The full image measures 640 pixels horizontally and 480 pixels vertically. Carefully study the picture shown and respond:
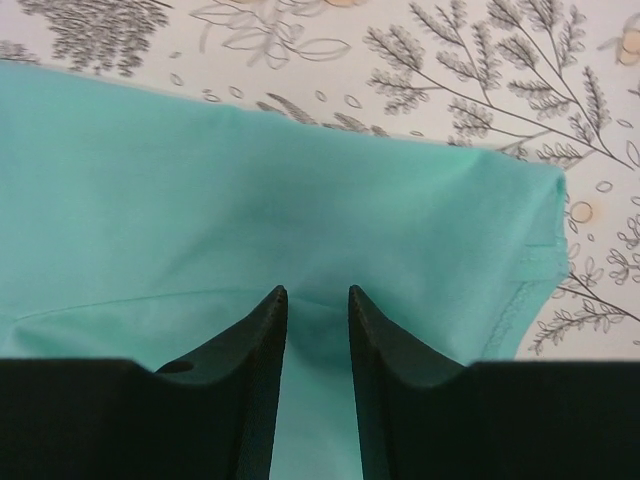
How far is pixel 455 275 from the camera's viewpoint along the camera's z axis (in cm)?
16.3

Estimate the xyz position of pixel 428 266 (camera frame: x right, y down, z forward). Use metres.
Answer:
(0.045, 0.009, 0.163)

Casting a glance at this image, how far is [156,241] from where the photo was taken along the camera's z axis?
0.536ft

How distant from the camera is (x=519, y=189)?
0.525 feet

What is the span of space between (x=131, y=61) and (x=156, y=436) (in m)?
0.162

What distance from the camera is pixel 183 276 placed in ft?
0.544

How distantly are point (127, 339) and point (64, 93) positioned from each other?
10.5 centimetres

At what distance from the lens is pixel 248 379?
7.1cm

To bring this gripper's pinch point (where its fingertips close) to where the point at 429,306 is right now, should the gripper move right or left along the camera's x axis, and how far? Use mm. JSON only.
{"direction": "right", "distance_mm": 47}

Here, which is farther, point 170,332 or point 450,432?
point 170,332

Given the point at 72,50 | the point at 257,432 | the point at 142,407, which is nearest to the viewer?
the point at 142,407

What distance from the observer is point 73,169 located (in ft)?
0.525

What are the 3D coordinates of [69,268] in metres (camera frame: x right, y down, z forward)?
(-0.106, 0.010, 0.164)

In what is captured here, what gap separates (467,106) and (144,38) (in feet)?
0.439

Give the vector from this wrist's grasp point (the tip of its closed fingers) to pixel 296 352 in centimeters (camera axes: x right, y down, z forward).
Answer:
(-0.9, 2.7, 1.9)

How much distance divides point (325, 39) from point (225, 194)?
7.4 centimetres

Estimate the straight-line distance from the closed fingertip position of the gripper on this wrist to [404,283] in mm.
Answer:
40

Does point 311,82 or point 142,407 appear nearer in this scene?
point 142,407

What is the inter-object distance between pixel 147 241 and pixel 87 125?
2.08 inches

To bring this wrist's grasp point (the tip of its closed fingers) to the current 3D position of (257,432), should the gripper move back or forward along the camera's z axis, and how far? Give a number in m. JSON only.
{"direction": "back", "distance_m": 0.068}

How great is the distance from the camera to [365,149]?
159 mm

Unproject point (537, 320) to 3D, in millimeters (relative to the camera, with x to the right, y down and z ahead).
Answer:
(95, 33, 171)

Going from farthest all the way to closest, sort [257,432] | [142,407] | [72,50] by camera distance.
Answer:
[72,50] > [257,432] > [142,407]

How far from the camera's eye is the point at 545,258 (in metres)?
0.166

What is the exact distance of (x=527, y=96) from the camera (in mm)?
158

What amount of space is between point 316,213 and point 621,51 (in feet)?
0.453
